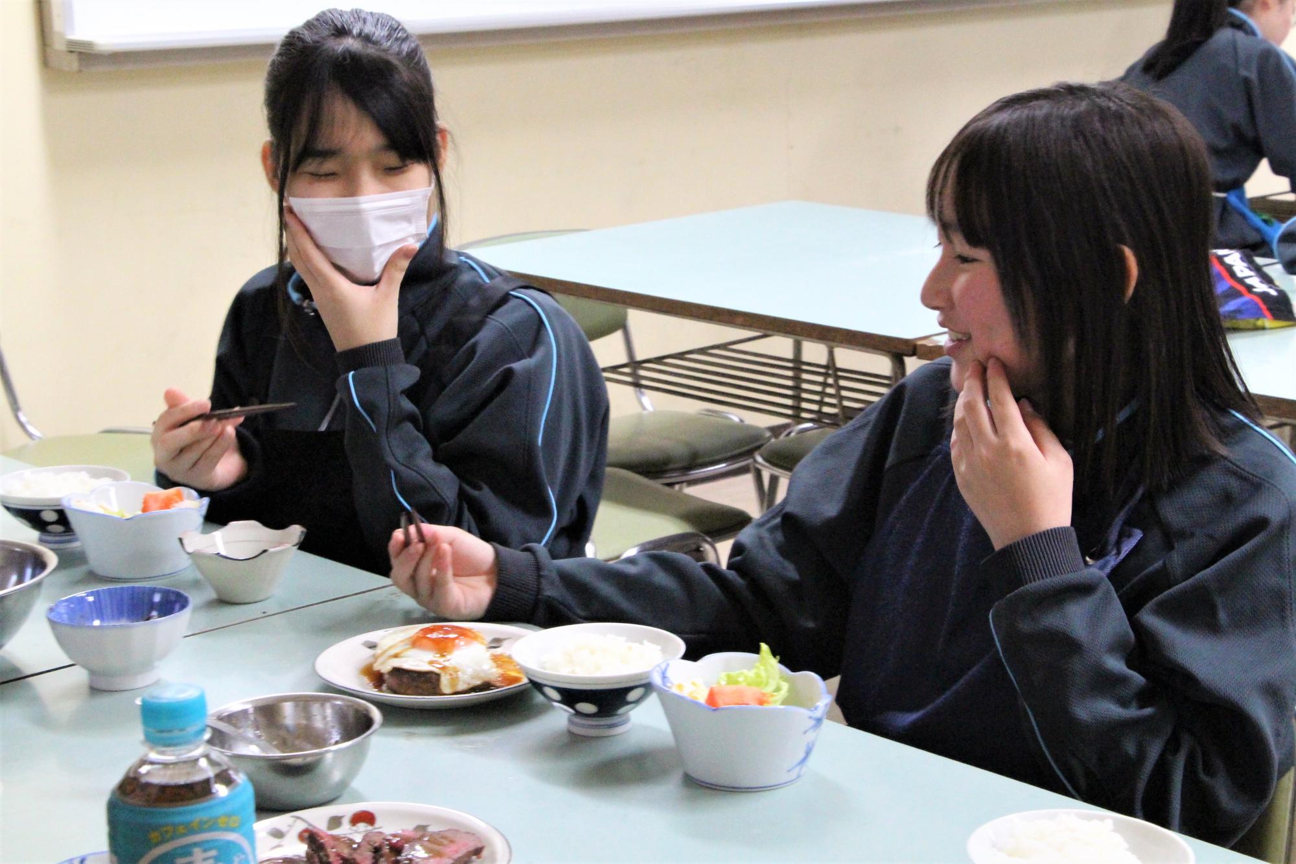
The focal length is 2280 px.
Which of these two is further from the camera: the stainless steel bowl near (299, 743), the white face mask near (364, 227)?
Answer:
The white face mask is farther.
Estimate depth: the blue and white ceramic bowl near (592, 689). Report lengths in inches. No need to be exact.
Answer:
Estimated at 73 in.
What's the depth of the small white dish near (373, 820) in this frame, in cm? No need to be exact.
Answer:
That's 172 cm.
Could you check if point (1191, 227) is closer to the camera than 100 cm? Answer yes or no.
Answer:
No
